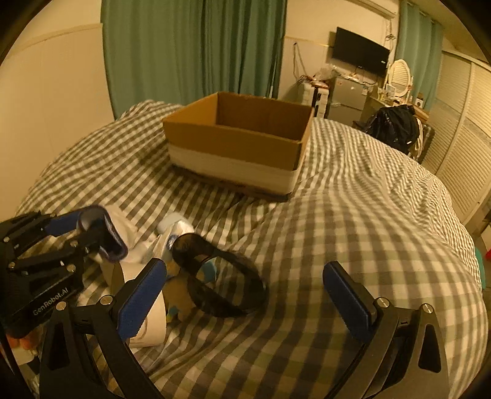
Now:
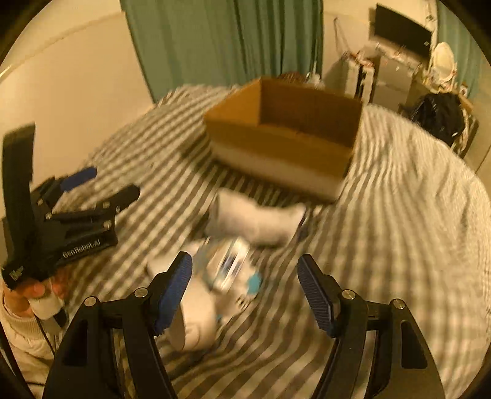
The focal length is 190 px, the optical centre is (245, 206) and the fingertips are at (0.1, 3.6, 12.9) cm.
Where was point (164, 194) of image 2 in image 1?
[120, 194]
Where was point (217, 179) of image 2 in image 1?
[172, 183]
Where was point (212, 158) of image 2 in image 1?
[169, 164]
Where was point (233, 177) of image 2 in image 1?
[188, 183]
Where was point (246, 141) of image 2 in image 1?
[201, 141]
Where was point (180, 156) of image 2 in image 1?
[138, 161]
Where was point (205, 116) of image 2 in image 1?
[164, 121]
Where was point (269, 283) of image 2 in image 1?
[228, 269]
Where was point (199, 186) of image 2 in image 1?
[155, 189]
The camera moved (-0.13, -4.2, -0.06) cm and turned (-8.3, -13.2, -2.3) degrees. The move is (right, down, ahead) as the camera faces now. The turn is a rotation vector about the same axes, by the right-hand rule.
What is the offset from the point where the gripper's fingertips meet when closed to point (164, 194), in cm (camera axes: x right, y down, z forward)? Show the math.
In image 1: (120, 194)
Lens distortion: significant, but it mostly cancels in the depth
Without the rotation = (120, 194) rotated by (8.3, 13.2, 2.3) degrees = (175, 165)
Disparity in y = 165 − 194 = -29 px
Pixels from centre = 165 − 206 = -41 px
Depth = (focal length × move down − pixels from centre × move ahead) ÷ disparity = (190 × (-4.2) − (-41) × (-0.06)) ÷ (-29) = (-798 − 2.46) ÷ (-29) = -800.46 ÷ (-29) = 27.6 cm
Right of the camera ≈ -12.6 cm
Down from the camera ≈ -1.9 cm
From the fingertips = (right, down, depth) − fingertips = (-12.6, -1.9, 27.6) − (0.1, 3.6, 12.9) = (-12.7, -5.5, 14.7) cm
If I closed now, would that point be between the fingertips? no
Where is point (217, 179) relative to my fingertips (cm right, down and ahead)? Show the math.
In image 1: (172, 183)
Lens distortion: small
Without the rotation = (172, 183) rotated by (8.3, 13.2, 2.3) degrees = (219, 154)
Disparity in y = 154 − 179 = -25 px
Pixels from centre = 154 − 206 = -52 px
Depth = (focal length × move down − pixels from centre × move ahead) ÷ disparity = (190 × (-4.2) − (-52) × (-0.06)) ÷ (-25) = (-798 − 3.12) ÷ (-25) = -801.12 ÷ (-25) = 32.0 cm
Right of the camera ≈ -4.9 cm
Down from the camera ≈ -4.7 cm
From the fingertips = (right, down, depth) − fingertips = (-4.9, -4.7, 32.0) − (0.1, 3.6, 12.9) = (-5.0, -8.3, 19.1) cm
If I closed now, would that point be between the fingertips? no
